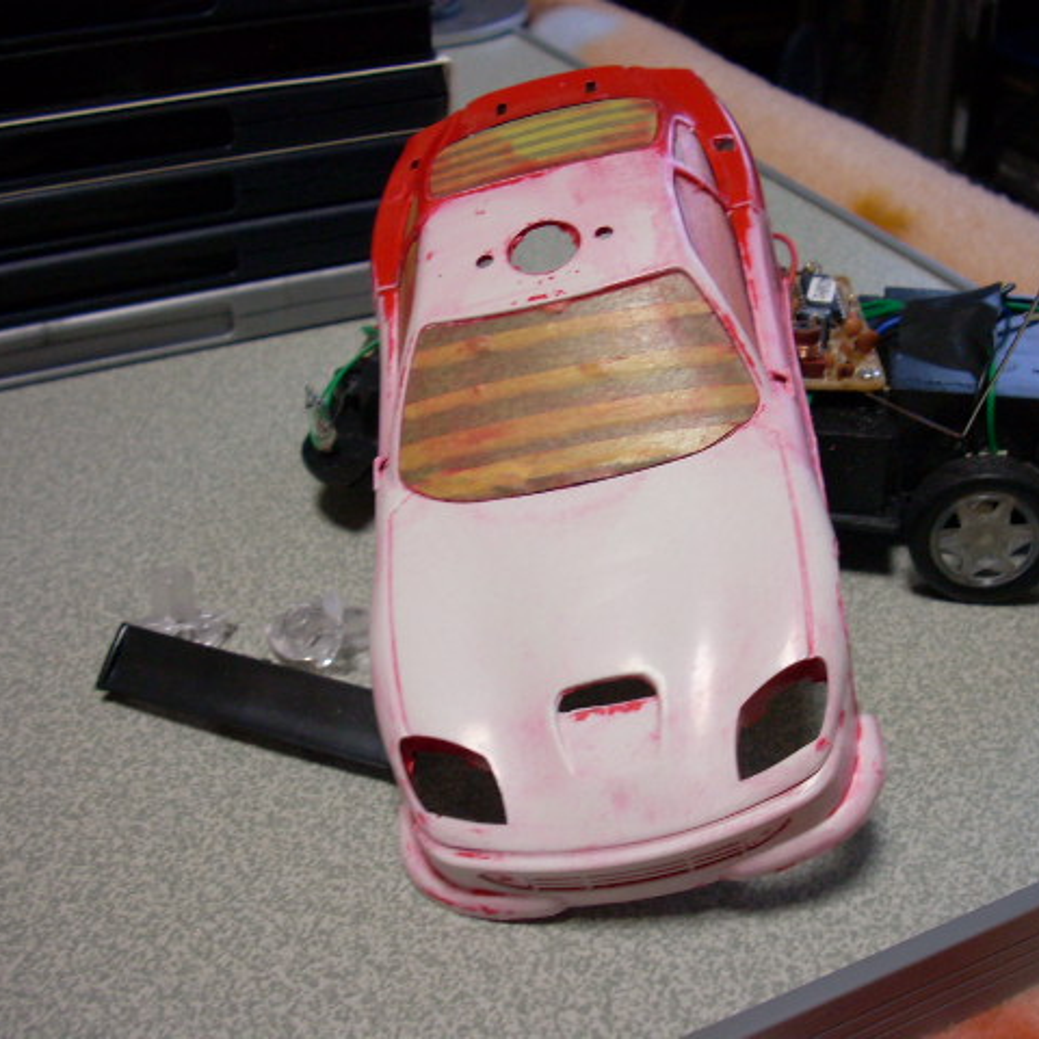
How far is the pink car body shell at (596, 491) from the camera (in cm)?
23.6
